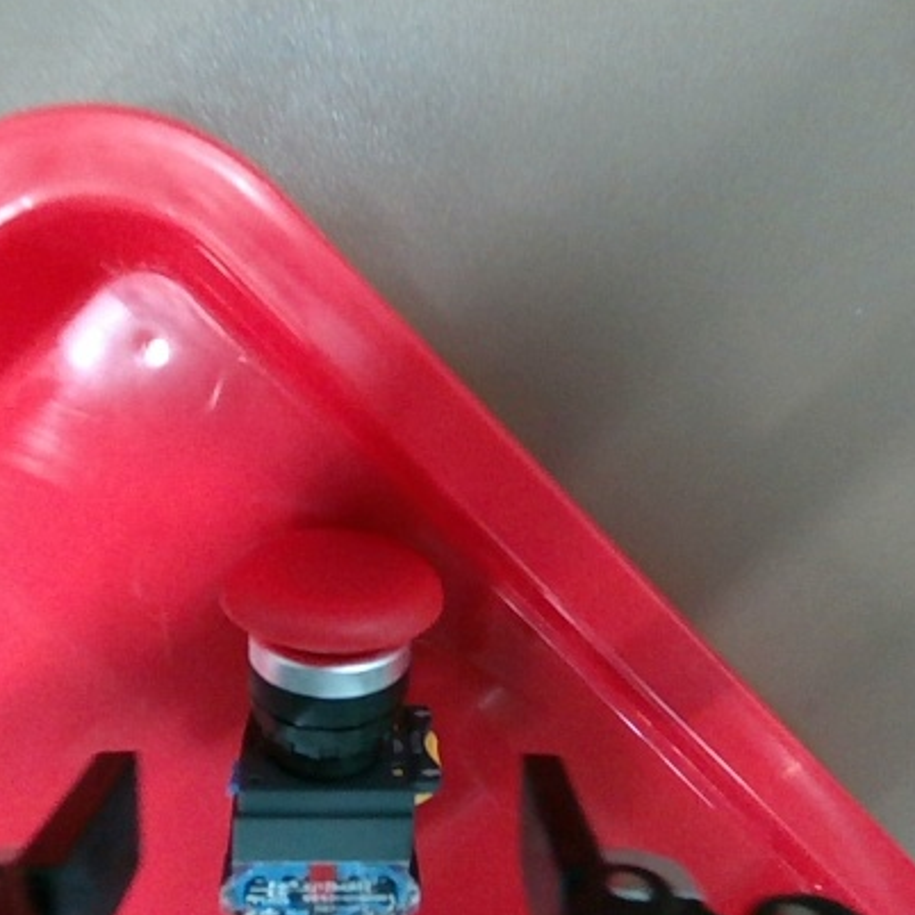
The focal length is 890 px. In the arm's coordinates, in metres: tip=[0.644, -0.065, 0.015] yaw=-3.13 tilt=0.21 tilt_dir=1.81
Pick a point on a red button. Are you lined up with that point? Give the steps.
Red button: pixel (326, 747)
Going straight down, the gripper lands at: (329, 791)
Offset right in the picture ≈ 0.000 m
Offset up in the picture ≈ 0.016 m
Picture right, in the arm's axes = (cos(yaw), sin(yaw)) = (cos(-3.13), sin(-3.13)) = (-1.000, -0.012)
Picture up, in the arm's axes = (-sin(yaw), cos(yaw)) = (0.012, -1.000)
Move = offset right * picture right + offset up * picture up = 0.000 * (-1.000, -0.012) + 0.016 * (0.012, -1.000) = (0.000, -0.016) m
Goal = tip + move = (0.644, -0.065) + (0.000, -0.016) = (0.644, -0.081) m
Distance to move = sqrt(0.000^2 + (-0.016)^2) = 0.016 m
Lined up (within 0.02 m)? 0.016 < 0.02, so yes
